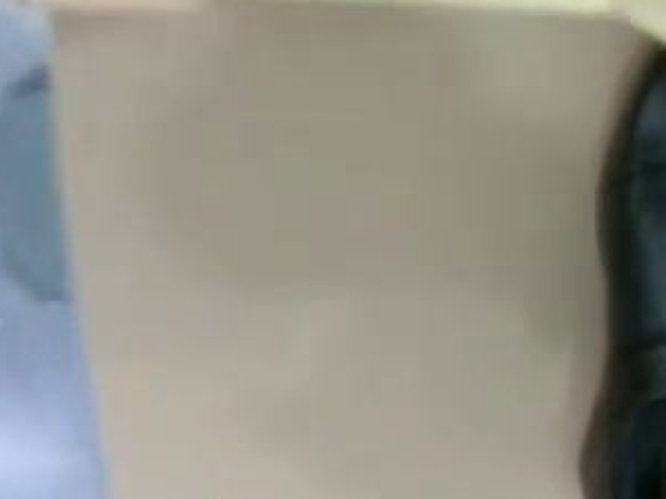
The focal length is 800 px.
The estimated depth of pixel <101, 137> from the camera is 15 in.
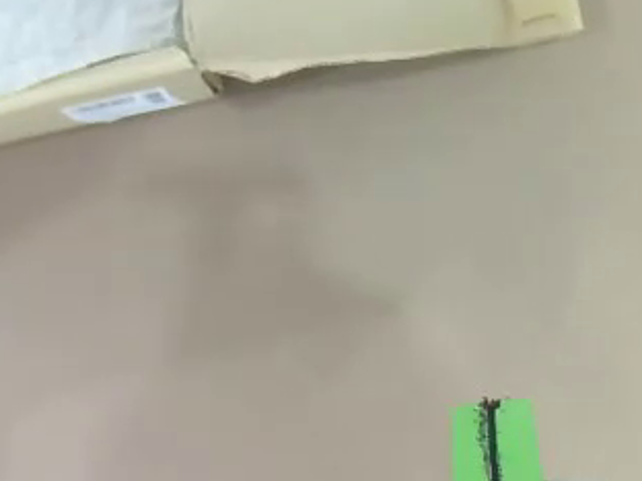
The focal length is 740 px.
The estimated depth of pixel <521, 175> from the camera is 17 in.
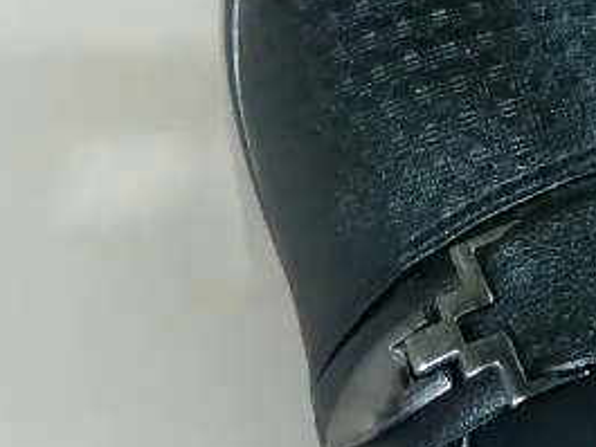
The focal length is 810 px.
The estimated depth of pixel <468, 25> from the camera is 5 in.
